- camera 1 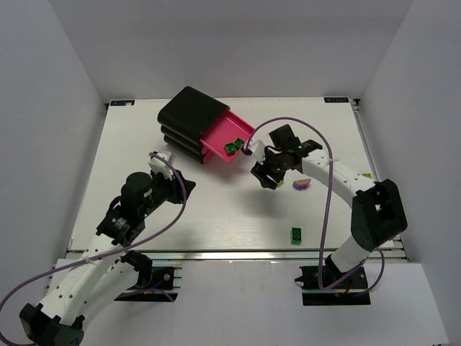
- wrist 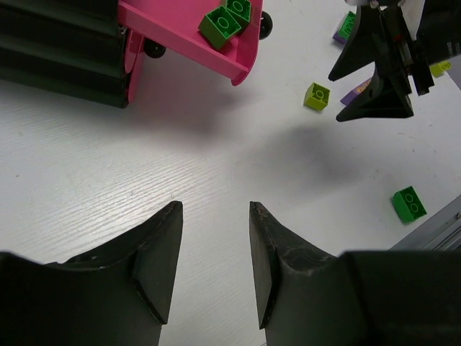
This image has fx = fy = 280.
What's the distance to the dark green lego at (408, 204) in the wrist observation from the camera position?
roughly 433mm

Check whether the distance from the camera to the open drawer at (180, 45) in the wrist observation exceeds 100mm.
yes

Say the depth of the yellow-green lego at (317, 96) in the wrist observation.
roughly 447mm

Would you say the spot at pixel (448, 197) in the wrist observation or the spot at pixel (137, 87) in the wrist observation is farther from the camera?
the spot at pixel (448, 197) in the wrist observation

